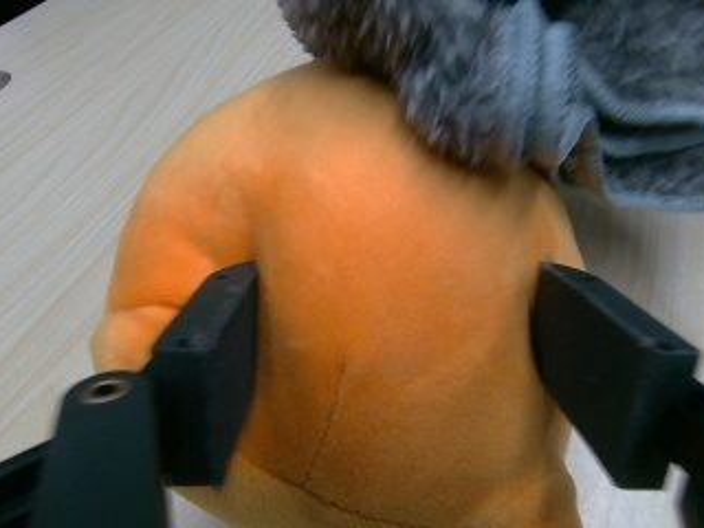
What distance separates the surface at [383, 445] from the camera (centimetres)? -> 7.9 centimetres
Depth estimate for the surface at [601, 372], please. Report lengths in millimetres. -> 72 millimetres
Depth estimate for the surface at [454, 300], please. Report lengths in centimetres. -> 8.2 centimetres
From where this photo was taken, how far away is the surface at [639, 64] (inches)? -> 4.9 inches
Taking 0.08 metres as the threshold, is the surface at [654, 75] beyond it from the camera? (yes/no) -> yes
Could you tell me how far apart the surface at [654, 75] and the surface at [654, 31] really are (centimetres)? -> 1.2 centimetres
